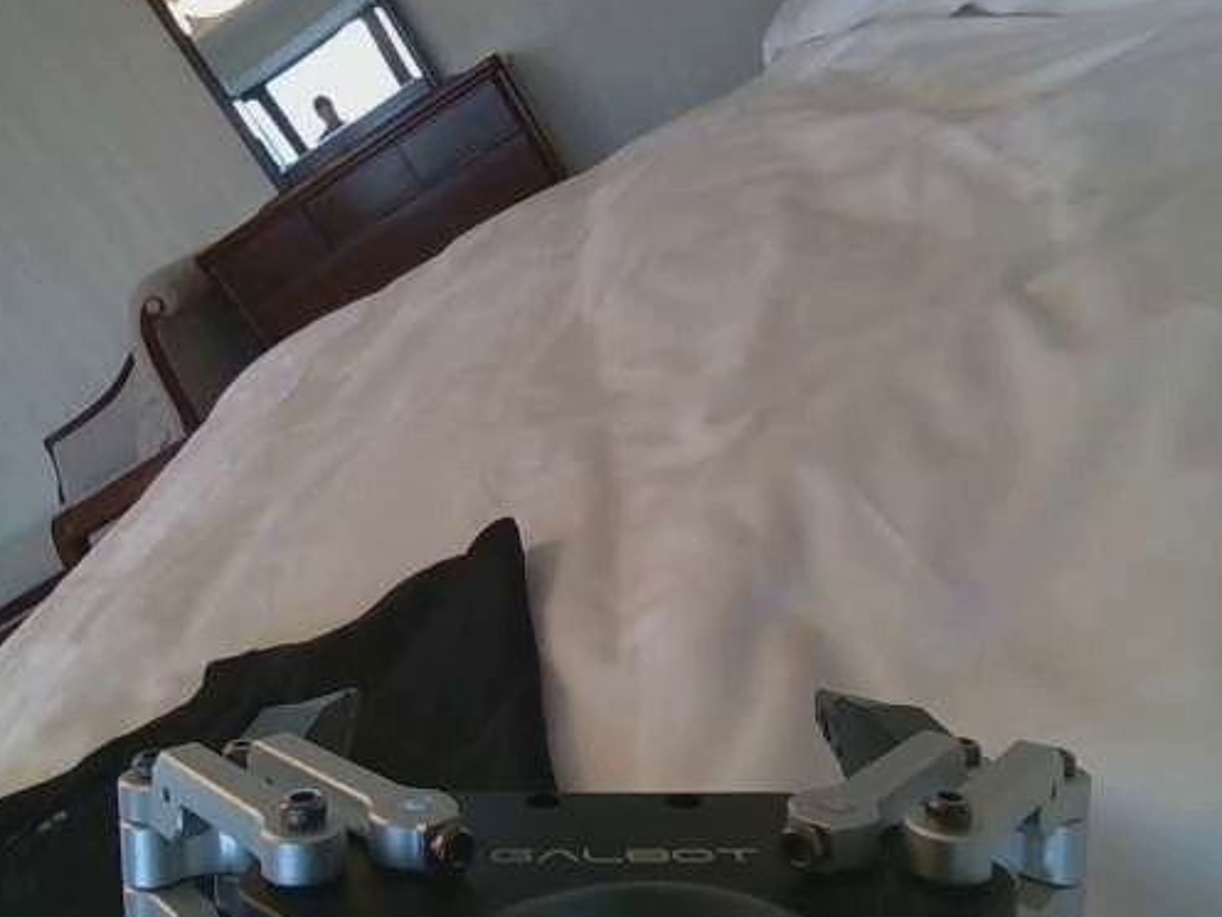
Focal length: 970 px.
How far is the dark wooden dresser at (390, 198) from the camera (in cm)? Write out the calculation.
True span ≈ 113.5 cm
Edge pixels: (229, 298), (530, 113)
Span in pixels = √((530 − 229)² + (298 − 113)²) = 353 px
Depth = focal length × true span / span in pixels = 970 × 113.5 / 353 = 311.9 cm
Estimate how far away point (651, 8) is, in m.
3.20
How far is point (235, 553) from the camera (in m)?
0.66
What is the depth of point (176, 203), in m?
3.50
